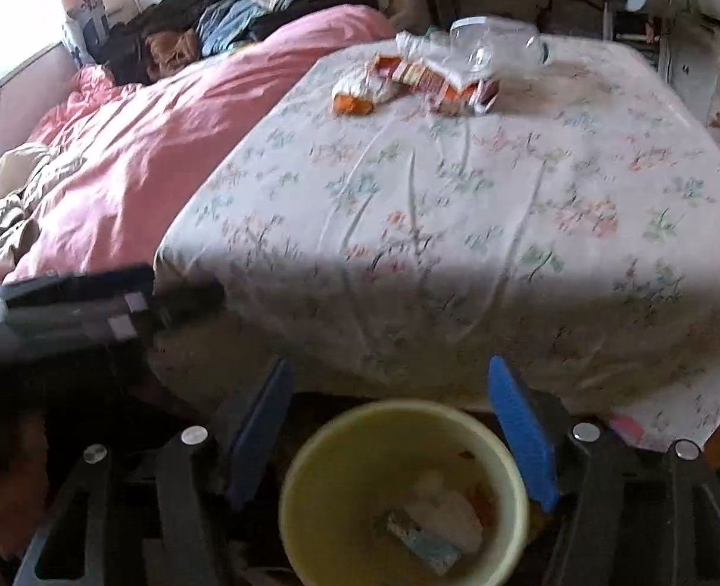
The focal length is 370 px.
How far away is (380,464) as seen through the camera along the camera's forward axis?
0.395 meters

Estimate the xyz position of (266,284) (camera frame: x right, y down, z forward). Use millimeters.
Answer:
(-65, -6, 250)

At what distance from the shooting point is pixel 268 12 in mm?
727

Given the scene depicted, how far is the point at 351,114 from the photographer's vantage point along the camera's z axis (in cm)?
35.1

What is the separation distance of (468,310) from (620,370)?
0.425 feet

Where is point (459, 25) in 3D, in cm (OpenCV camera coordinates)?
(9.1, -25.6, 27.4)

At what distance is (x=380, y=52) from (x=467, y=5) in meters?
1.233

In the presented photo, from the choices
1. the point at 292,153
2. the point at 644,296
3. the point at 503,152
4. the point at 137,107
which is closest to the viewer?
the point at 644,296

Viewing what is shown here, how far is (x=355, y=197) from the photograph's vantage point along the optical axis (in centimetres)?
25.1

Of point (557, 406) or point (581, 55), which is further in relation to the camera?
point (581, 55)

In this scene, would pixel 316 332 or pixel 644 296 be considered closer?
pixel 644 296

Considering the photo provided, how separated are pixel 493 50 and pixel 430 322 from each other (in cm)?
25.2

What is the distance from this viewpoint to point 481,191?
0.733ft

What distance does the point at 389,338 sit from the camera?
0.253 m

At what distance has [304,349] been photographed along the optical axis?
30.9 cm

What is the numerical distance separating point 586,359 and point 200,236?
297 millimetres

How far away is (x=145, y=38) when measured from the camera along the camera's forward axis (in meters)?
0.920

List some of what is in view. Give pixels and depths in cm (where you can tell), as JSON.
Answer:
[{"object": "clear plastic bottle", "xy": [498, 41]}, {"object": "small wrapper", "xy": [426, 539], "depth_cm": 39.5}, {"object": "pale yellow bin", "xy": [295, 485], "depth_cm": 30.1}, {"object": "floral sheet", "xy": [450, 205], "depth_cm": 22.2}]
